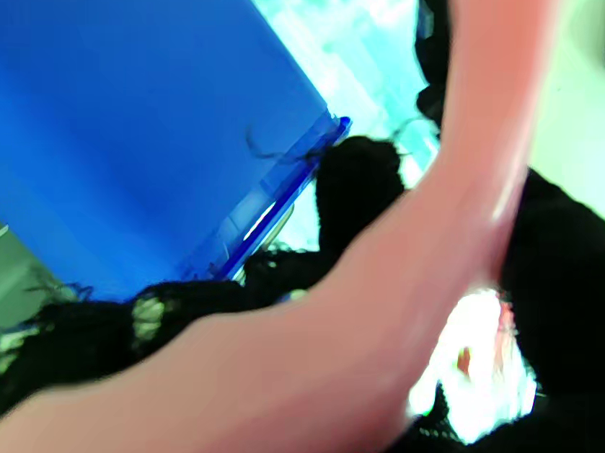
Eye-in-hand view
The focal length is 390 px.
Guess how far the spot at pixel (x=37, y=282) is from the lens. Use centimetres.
40.2 cm
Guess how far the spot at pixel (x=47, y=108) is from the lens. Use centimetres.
18.8 cm
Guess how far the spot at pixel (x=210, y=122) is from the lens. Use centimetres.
23.9 cm
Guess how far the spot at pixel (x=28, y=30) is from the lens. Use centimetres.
18.4 cm
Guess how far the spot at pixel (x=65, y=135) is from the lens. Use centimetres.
19.2 cm
